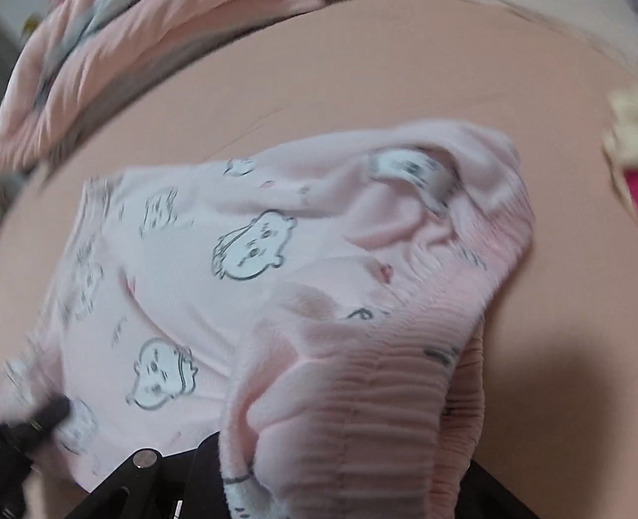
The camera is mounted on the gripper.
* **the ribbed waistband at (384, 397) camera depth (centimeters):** 5
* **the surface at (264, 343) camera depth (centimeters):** 7
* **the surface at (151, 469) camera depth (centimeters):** 5
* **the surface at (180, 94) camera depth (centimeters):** 35
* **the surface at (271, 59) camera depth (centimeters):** 30
